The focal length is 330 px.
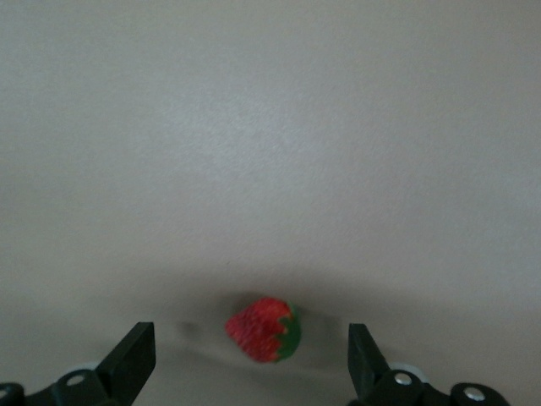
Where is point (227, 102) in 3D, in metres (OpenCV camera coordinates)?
(-0.025, -0.058, 0.182)

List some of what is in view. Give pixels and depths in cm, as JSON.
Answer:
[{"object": "single strawberry", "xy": [264, 328], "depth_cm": 15.9}]

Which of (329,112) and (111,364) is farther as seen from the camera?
(329,112)

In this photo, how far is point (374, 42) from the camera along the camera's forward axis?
182 mm

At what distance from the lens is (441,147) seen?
0.180 metres

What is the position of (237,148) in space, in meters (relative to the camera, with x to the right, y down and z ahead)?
(-0.020, -0.032, 0.181)

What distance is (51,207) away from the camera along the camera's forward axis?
18.0cm

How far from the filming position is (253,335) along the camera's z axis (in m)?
0.159

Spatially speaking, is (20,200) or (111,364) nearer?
(111,364)

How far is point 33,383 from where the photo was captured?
176 millimetres

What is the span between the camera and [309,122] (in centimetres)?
18.1

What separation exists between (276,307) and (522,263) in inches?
5.37

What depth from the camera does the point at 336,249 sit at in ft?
0.584

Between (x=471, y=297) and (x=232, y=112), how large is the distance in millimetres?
165

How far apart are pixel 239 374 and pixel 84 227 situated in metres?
0.116

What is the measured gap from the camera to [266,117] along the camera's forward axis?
181 mm

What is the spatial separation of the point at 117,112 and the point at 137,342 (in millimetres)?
123
